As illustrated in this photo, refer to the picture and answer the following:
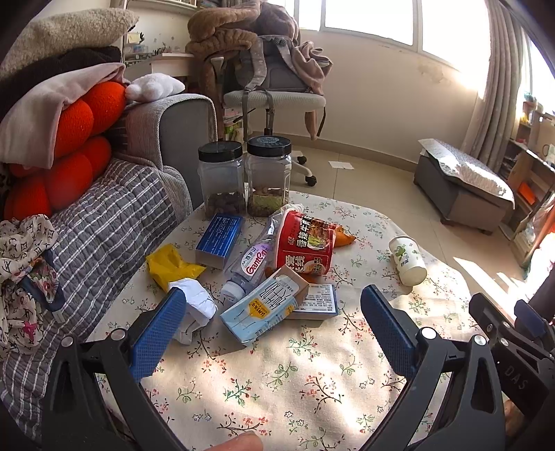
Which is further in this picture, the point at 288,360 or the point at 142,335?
the point at 288,360

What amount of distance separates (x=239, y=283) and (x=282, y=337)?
0.096 meters

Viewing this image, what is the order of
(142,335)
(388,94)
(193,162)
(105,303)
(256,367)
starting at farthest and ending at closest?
(388,94)
(193,162)
(105,303)
(256,367)
(142,335)

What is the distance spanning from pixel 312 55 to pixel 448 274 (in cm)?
112.8

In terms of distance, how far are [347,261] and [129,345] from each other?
369 mm

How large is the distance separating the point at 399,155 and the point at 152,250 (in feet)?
6.070

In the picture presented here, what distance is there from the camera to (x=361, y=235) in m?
0.435

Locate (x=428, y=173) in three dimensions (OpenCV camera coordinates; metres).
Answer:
(1.022, -0.368, 1.102)

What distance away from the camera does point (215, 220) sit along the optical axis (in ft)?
1.301

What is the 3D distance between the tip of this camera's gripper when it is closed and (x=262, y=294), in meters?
0.151

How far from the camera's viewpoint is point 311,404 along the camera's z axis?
0.186 metres

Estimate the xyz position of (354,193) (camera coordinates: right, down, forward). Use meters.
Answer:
(0.457, -0.203, 1.132)

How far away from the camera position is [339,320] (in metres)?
0.282

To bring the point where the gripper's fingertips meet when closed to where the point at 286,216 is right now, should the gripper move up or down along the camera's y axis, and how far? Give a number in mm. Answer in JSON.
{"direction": "up", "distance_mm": 56}

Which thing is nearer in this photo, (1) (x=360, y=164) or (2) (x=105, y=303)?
(2) (x=105, y=303)

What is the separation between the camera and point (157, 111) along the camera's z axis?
0.333 m

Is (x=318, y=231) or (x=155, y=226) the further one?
(x=155, y=226)

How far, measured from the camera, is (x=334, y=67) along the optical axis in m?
1.250

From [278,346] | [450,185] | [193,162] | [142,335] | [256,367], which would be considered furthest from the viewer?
[450,185]

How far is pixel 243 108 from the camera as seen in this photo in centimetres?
76.8

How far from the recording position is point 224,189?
0.429m

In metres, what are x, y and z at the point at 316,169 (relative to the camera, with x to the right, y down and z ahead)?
(0.282, -0.393, 1.343)

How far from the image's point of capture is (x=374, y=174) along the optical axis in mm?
1364

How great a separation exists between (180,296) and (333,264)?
0.314 meters

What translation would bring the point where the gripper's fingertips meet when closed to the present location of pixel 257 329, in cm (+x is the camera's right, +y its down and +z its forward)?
(-1.9, 8.7, 11.1)

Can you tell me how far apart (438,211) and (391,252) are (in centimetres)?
104.5

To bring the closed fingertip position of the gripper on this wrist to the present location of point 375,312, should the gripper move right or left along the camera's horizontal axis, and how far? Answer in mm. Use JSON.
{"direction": "right", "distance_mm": 51}
